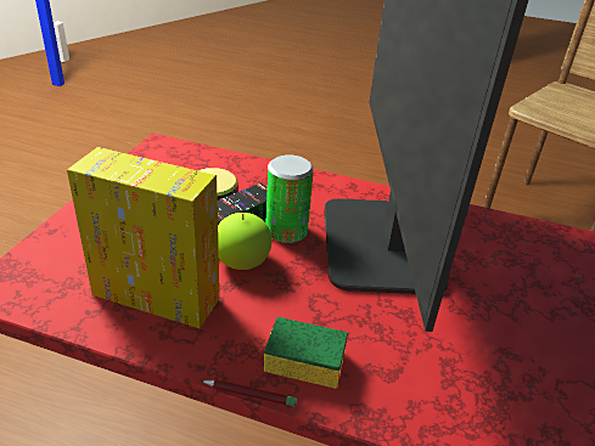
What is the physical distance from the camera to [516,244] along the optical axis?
35.67 inches

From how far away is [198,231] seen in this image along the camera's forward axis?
64.1 centimetres

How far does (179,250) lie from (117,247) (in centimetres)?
8.8

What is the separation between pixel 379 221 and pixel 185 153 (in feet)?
1.304

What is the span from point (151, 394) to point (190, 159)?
73.4 cm

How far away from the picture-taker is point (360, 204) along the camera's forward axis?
0.952 meters

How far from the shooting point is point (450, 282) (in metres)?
0.823

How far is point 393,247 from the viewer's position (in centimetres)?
85.3

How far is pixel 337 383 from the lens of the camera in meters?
0.655

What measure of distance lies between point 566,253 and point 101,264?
690 millimetres

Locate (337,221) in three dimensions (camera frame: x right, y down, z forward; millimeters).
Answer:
(64, -2, 909)

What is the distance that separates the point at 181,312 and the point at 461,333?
0.360m

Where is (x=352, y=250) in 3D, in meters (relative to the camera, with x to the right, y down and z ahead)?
(0.081, 0.042, 0.852)

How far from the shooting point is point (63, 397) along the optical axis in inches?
57.52

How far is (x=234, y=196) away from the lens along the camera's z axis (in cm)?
89.8

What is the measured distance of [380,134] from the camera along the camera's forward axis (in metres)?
0.912

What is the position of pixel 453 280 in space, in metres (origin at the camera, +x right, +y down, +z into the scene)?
(0.225, 0.083, 0.828)
